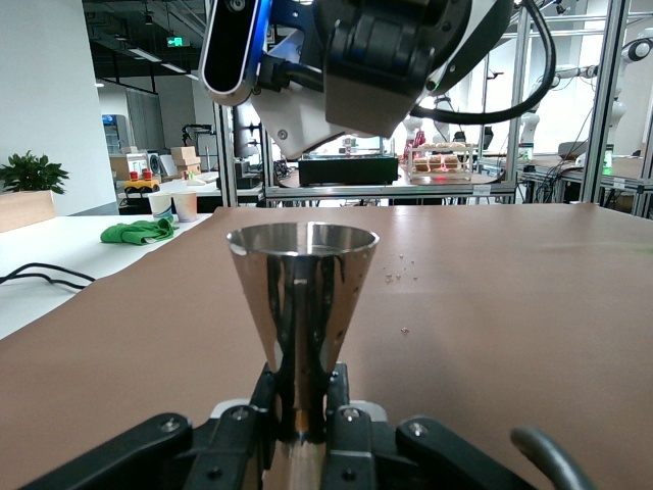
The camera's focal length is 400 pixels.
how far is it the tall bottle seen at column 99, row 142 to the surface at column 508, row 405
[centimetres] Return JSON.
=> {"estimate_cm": null}
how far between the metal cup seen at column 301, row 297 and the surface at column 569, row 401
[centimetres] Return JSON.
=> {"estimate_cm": 32.4}
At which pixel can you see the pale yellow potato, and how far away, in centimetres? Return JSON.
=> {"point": null, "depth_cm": null}
